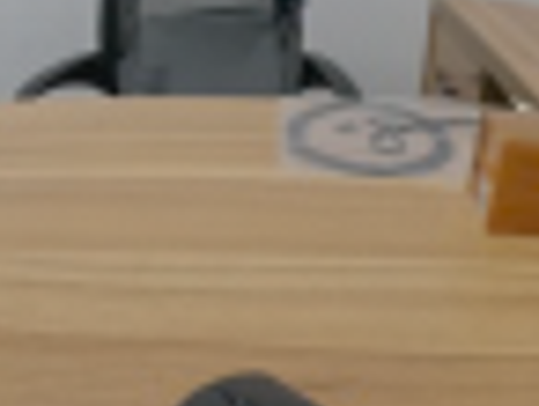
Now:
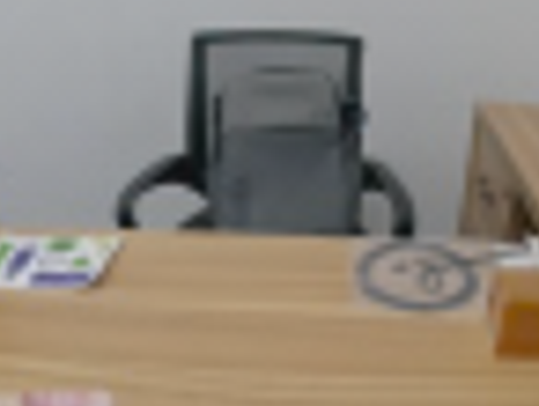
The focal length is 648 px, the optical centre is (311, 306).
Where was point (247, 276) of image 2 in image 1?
[135, 138]
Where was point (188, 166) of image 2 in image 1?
[100, 63]
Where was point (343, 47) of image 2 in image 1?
out of view
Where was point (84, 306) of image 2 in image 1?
out of view
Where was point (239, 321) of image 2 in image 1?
[115, 188]
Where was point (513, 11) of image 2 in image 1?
out of view
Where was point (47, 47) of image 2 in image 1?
out of view
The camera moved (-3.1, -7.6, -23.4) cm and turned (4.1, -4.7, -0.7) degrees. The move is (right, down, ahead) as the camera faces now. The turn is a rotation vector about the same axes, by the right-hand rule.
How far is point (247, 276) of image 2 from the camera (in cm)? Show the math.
Same point in image 1: (135, 138)
Lens distortion: too large to triangulate
Estimated depth ≈ 82.2 cm
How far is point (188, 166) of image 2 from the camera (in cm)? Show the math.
Same point in image 1: (100, 63)
Lens distortion: too large to triangulate
Estimated depth ≈ 152.8 cm
